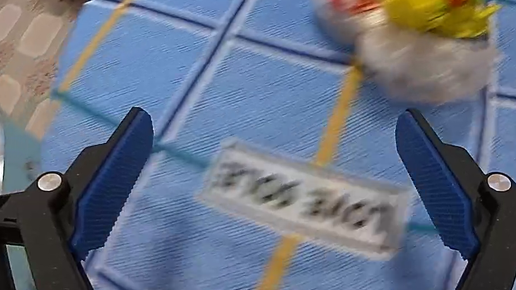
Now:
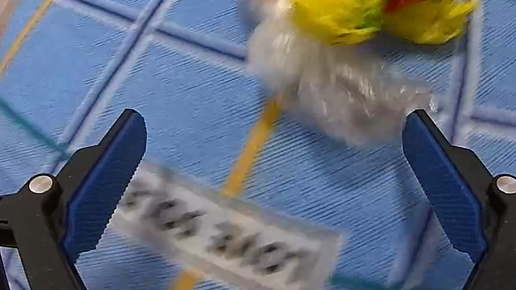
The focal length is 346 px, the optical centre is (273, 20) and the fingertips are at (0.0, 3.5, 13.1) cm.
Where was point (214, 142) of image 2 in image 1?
[302, 124]
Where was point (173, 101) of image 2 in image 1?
[260, 94]
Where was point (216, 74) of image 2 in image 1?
[296, 70]
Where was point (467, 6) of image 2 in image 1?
[490, 11]
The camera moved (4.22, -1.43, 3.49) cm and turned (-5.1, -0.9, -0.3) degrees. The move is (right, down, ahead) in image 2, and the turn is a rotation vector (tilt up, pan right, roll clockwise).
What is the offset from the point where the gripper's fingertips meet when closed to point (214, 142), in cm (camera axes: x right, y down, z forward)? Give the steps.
Same point in image 1: (302, 124)
Lens distortion: small
Without the rotation = (302, 124) rotated by (5.1, 0.9, 0.3) degrees = (306, 91)
Disparity in x = 306 − 214 = 92 px
Pixels from centre = 306 − 273 = 33 px
Depth = (focal length × move right − pixels from centre × move ahead) ÷ disparity = (346 × 4.22 − 33 × 3.49) ÷ 92 = (1460.12 − 115.17) ÷ 92 = 1344.95 ÷ 92 = 14.6 cm
Right of the camera ≈ -2.6 cm
Down from the camera ≈ 5.5 cm
Offset = (right, down, depth) − fingertips = (-2.6, 5.5, 14.6) − (0.0, 3.5, 13.1) = (-2.6, 2.0, 1.5) cm
Between the fingers? no
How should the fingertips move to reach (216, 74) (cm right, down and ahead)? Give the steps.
Same point in image 1: (296, 70)
Lens distortion: small
Without the rotation = (296, 70) rotated by (5.1, 0.9, 0.3) degrees = (301, 39)
Disparity in x = 301 − 216 = 85 px
Pixels from centre = 301 − 273 = 28 px
Depth = (focal length × move right − pixels from centre × move ahead) ÷ disparity = (346 × 4.22 − 28 × 3.49) ÷ 85 = (1460.12 − 97.72) ÷ 85 = 1362.4 ÷ 85 = 16.0 cm
Right of the camera = (x − centre x) × depth ÷ focal length = (216 − 273) × 16.0 ÷ 346 = -2.6 cm
Down from the camera = (y − centre y) × depth ÷ focal length = (74 − 20) × 16.0 ÷ 346 = 2.5 cm
Offset = (right, down, depth) − fingertips = (-2.6, 2.5, 16.0) − (0.0, 3.5, 13.1) = (-2.6, -1.0, 2.9) cm
Between the fingers? no
